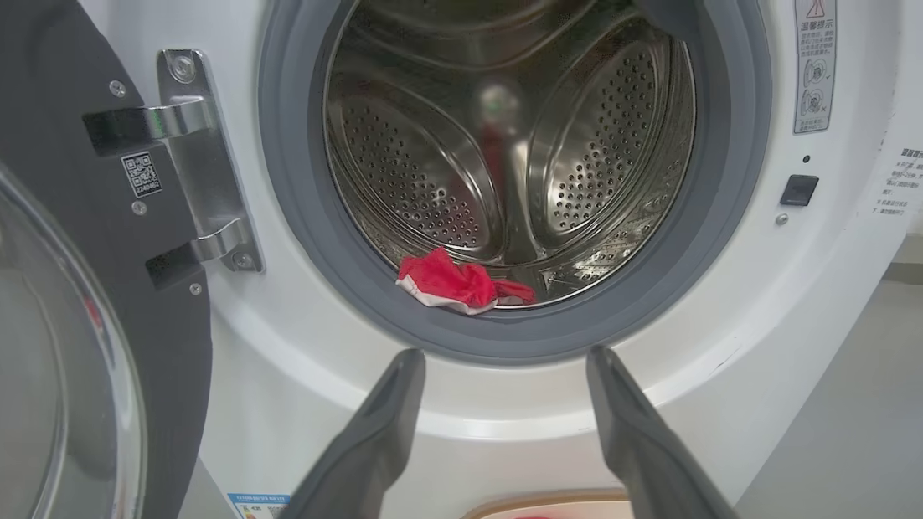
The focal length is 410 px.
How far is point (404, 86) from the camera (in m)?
0.543
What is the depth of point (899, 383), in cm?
77.8
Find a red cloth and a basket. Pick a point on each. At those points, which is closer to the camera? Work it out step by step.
Red cloth: pixel (439, 281), depth ~ 39.2 cm
Basket: pixel (591, 511), depth ~ 43.8 cm
Compare the depths: 39.2 < 43.8
Closer: red cloth
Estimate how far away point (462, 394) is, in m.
0.383
